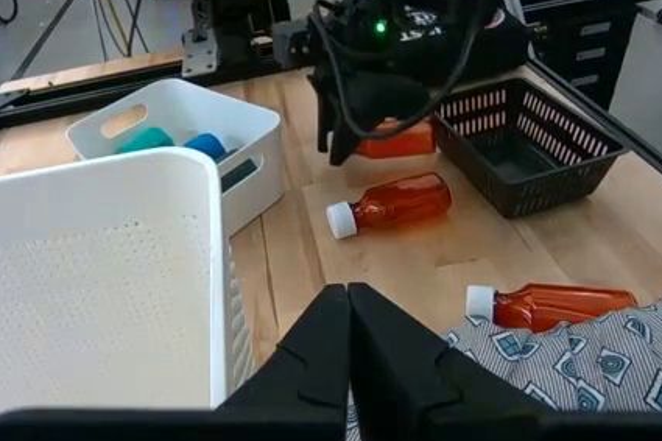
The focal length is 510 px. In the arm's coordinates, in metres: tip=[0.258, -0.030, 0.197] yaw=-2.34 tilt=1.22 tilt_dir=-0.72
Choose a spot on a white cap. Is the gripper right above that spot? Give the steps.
White cap: at (340, 211)
Where the gripper would land: below the picture
Offset right in the picture ≈ -0.006 m
Offset up in the picture ≈ 0.260 m
Picture right, in the arm's axes = (cos(yaw), sin(yaw)) = (cos(-2.34), sin(-2.34)) = (-0.696, -0.718)
Picture up, in the arm's axes = (-sin(yaw), cos(yaw)) = (0.718, -0.696)
Move = offset right × picture right + offset up × picture up = -0.006 × (-0.696, -0.718) + 0.260 × (0.718, -0.696) = (0.191, -0.177) m
Goal = tip + move = (0.258, -0.030) + (0.191, -0.177) = (0.449, -0.207) m
Length of the move = √(0.191² + (-0.177)²) = 0.260 m
Lined up (within 0.02 m)? 0.260 ≥ 0.02, so no
